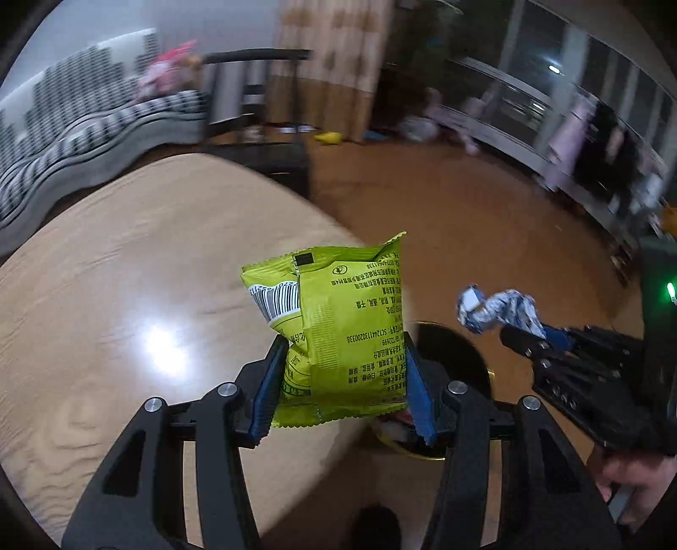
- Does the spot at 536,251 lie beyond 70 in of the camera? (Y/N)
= N
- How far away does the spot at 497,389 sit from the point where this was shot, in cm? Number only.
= 60.1
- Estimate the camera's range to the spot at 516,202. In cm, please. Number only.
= 155.4
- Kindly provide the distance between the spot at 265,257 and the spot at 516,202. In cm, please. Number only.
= 198.0
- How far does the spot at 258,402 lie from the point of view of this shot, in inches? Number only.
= 2.9
